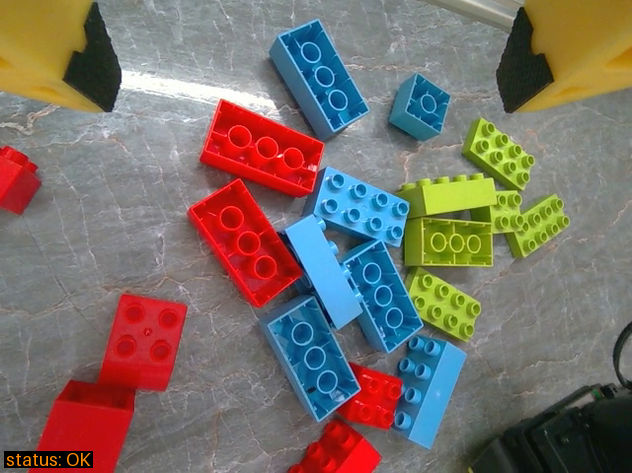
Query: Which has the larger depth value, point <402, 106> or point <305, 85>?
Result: point <402, 106>
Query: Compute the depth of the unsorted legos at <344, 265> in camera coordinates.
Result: 0.223 m
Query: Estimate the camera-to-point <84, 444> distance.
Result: 0.162 m
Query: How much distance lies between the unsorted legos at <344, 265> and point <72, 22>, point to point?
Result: 0.171 m
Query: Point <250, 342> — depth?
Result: 0.225 m
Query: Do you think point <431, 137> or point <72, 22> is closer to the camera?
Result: point <72, 22>
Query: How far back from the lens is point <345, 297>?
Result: 0.216 m
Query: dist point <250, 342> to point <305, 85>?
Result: 0.154 m
